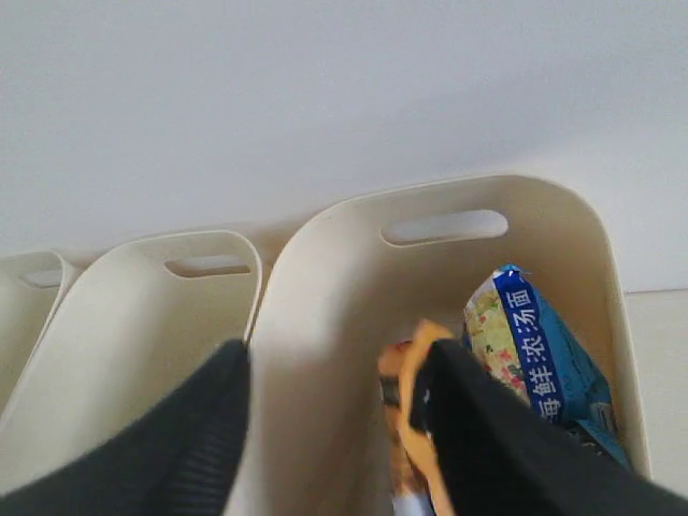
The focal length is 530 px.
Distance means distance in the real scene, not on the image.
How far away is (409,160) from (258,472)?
0.592ft

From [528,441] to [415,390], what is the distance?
12.4 cm

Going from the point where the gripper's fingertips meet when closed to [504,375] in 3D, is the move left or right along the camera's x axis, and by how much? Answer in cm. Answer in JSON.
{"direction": "right", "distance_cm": 3.0}

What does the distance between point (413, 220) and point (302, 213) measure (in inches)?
2.92

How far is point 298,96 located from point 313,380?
0.169 metres

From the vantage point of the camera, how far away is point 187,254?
392 millimetres

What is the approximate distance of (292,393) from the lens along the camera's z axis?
305mm

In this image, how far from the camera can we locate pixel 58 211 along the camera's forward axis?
38.9 centimetres

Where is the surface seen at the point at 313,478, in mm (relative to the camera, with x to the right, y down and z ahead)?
(-17, 145, 318)

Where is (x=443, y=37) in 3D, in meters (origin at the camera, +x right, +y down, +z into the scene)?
(0.042, -0.081, 0.218)

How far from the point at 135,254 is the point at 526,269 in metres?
0.282

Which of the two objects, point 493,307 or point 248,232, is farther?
point 248,232

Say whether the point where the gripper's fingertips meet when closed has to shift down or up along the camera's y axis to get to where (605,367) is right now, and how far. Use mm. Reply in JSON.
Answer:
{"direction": "down", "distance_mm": 27}

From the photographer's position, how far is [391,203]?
305mm

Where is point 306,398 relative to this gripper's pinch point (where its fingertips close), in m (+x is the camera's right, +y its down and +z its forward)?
(-0.020, 0.066, 0.197)

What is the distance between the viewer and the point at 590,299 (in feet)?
0.818

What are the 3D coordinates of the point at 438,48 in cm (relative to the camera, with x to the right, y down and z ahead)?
(4.0, -7.8, 22.3)

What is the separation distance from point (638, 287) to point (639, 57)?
197 millimetres

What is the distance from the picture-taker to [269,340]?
295mm

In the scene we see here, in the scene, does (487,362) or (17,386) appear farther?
(17,386)

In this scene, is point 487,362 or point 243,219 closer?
point 487,362

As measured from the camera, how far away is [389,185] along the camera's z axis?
30.8 cm

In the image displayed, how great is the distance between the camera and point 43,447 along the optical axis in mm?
356

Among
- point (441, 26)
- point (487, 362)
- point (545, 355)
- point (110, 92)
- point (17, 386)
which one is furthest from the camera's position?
point (17, 386)

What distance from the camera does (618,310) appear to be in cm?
21.7

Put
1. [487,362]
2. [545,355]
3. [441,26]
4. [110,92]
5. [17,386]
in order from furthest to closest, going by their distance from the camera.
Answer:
[17,386]
[110,92]
[545,355]
[441,26]
[487,362]

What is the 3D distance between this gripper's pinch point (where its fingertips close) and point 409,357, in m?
0.106
